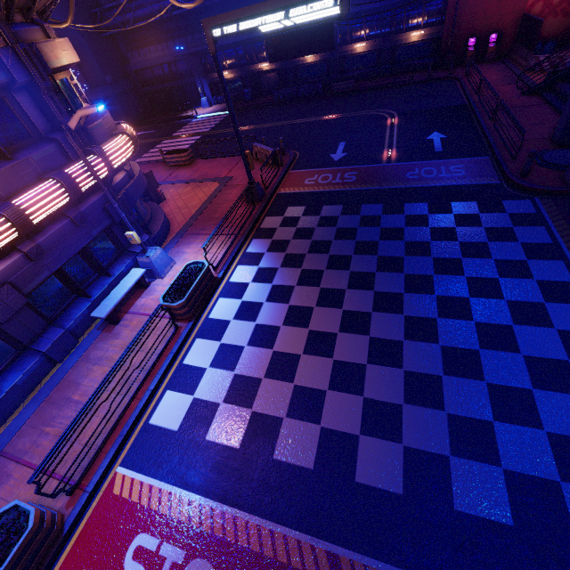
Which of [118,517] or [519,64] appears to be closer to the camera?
[118,517]

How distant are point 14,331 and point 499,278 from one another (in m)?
15.1

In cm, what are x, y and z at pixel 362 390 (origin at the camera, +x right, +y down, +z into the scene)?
(198, 268, 724)

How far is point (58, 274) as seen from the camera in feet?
32.8

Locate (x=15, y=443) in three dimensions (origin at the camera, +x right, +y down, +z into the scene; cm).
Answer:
(-744, 439, 787)

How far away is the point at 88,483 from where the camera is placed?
6.77 m

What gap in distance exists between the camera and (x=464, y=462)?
5812mm

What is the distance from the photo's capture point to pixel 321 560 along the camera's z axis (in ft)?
17.1

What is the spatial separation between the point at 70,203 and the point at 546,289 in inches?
604

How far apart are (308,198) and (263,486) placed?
40.8ft

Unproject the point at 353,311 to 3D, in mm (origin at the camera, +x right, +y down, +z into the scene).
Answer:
(2167, 835, 9062)

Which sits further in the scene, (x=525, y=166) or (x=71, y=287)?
(x=525, y=166)

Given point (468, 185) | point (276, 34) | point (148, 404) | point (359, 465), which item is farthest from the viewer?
point (468, 185)

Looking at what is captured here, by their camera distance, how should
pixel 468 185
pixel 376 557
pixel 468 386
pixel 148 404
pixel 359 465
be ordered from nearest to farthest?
pixel 376 557, pixel 359 465, pixel 468 386, pixel 148 404, pixel 468 185

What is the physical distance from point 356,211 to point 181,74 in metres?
34.5

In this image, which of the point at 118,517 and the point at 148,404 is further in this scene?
the point at 148,404

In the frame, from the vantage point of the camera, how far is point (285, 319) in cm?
937

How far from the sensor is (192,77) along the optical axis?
33.8 m

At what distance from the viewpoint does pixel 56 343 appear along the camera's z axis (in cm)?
948

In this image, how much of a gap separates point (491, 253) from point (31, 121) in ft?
50.9

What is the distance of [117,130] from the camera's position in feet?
37.6

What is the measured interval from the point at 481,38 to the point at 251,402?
35.2 meters

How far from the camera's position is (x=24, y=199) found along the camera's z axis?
7.88 meters
